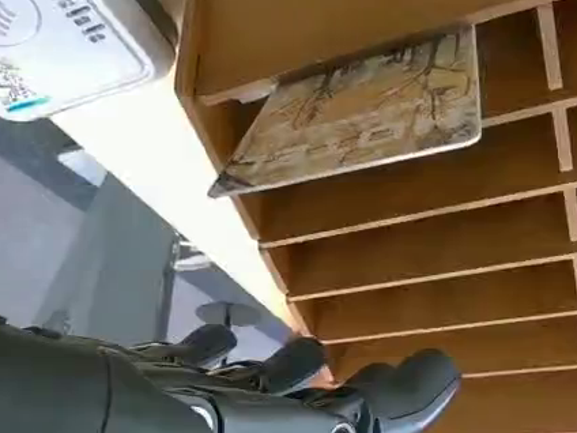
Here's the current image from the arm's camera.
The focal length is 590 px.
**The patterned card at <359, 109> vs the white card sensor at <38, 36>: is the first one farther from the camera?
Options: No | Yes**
No

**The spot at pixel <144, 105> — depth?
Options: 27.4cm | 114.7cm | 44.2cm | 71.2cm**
27.4cm

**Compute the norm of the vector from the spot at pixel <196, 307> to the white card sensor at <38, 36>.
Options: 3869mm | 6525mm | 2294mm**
2294mm

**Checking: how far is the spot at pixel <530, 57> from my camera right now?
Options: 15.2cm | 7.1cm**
15.2cm

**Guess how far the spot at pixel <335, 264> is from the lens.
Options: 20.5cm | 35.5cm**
20.5cm

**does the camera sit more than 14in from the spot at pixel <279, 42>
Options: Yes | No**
No

